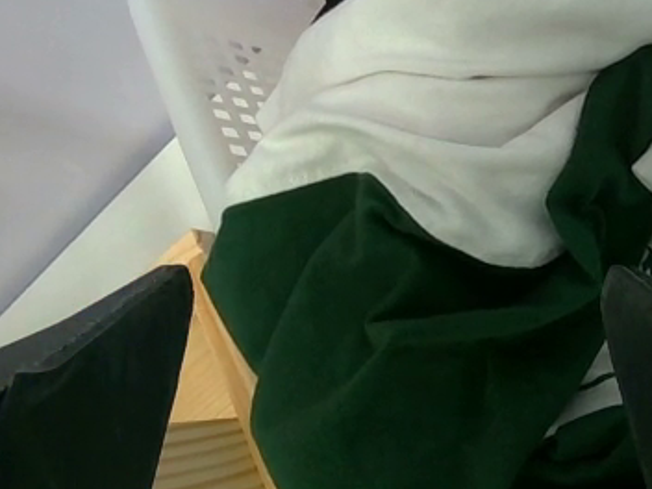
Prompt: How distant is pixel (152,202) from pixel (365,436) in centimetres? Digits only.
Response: 30.3

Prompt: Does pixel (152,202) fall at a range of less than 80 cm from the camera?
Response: Yes.

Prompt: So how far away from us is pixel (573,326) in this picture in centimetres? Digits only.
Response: 19.9

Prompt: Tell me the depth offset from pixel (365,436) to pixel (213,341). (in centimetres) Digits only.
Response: 15.2

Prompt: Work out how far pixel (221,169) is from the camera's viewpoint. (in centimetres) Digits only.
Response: 29.6

